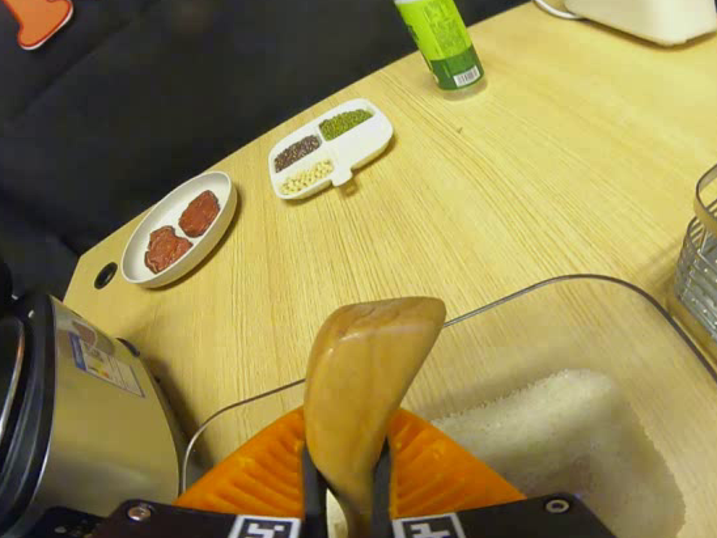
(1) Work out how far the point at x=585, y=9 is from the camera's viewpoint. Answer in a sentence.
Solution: The estimated depth of the point at x=585, y=9 from the camera is 40.6 cm.
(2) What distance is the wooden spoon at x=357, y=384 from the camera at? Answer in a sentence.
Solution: Seen from the camera, the wooden spoon at x=357, y=384 lies at a depth of 9.9 cm.
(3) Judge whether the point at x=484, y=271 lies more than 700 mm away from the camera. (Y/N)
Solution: N
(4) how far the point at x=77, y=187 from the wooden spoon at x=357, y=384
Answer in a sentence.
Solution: The distance of the point at x=77, y=187 from the wooden spoon at x=357, y=384 is about 83.4 cm.
